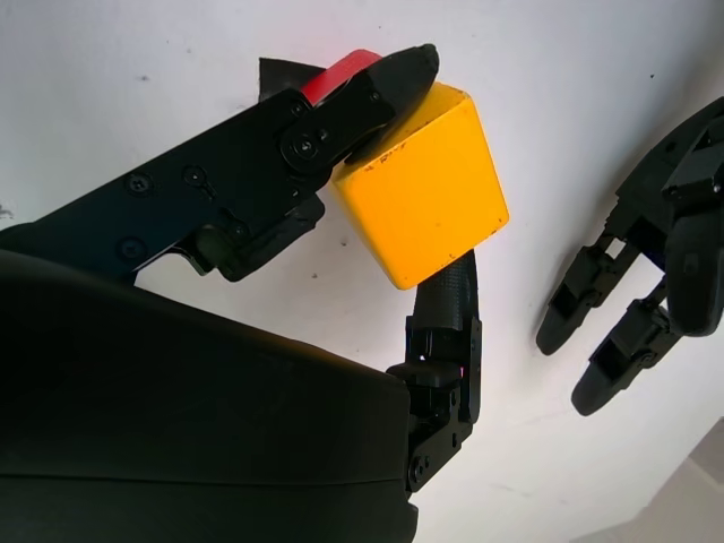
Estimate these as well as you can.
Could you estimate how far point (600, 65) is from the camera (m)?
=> About 0.252 metres
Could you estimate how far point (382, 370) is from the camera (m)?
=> About 0.322 metres
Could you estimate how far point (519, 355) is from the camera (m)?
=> About 0.378 metres
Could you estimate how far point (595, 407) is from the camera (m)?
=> About 0.288 metres
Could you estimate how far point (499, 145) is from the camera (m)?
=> About 0.256 metres
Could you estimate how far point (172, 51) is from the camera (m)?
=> About 0.175 metres
